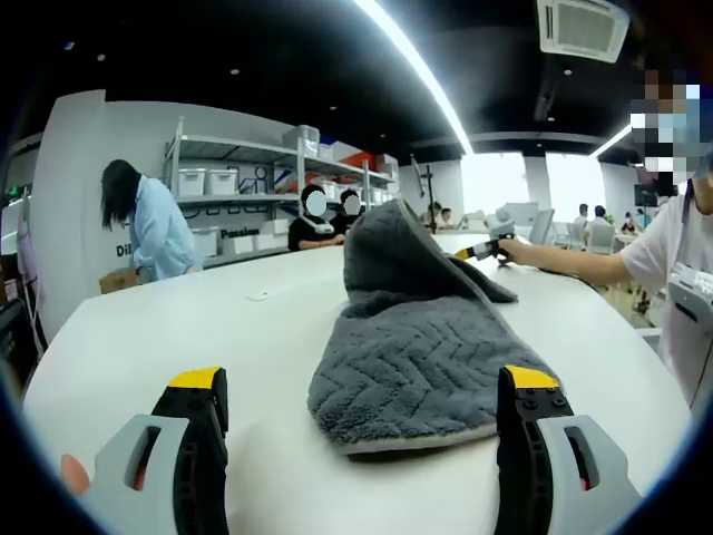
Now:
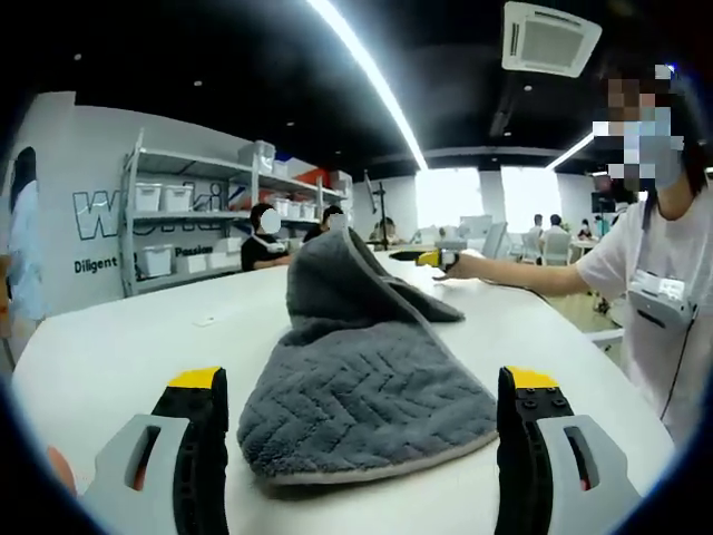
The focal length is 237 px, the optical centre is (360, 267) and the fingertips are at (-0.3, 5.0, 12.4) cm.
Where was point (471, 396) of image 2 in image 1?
[532, 368]
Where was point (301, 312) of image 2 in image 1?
[359, 287]
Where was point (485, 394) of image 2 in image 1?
[544, 365]
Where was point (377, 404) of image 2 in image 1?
[450, 371]
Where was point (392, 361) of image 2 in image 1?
[460, 331]
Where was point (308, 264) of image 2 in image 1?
[365, 240]
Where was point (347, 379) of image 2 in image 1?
[421, 346]
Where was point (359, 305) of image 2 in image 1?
[418, 280]
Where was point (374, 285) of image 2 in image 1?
[435, 260]
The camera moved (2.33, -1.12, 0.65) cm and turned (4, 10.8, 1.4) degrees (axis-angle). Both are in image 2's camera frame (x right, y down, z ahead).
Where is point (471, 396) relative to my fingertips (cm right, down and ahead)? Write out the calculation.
Match in image 1: (532, 368)
Lens distortion: large, but it mostly cancels out here
With the camera's turn undone = (532, 368) rotated by (-4, -10.8, -1.4) degrees = (478, 372)
Disparity in y = 372 - 396 = -24 px
Pixels from centre = 372 - 267 = 105 px
Depth = (focal length * move down - pixels from centre * move ahead) / disparity = (237 * (-1.12) - 105 * 0.65) / (-24) = (-265.44 - 68.25) / (-24) = -333.69 / (-24) = 13.9 cm
Right of the camera: about 8.0 cm
Down from the camera: about 9.3 cm
From the fingertips = (right, down, depth) - fingertips = (8.0, 9.3, 13.9) - (-0.3, 5.0, 12.4) = (8.3, 4.3, 1.5) cm
If I closed now, would that point be between the fingertips? no
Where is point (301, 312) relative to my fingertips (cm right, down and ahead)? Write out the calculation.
Match in image 1: (359, 287)
Lens distortion: too large to triangulate
Depth: about 28.1 cm
Right of the camera: about -7.3 cm
Down from the camera: about 5.5 cm
From the fingertips = (right, down, depth) - fingertips = (-7.3, 5.5, 28.1) - (-0.3, 5.0, 12.4) = (-7.0, 0.5, 15.7) cm
If I closed now, would that point be between the fingertips? no
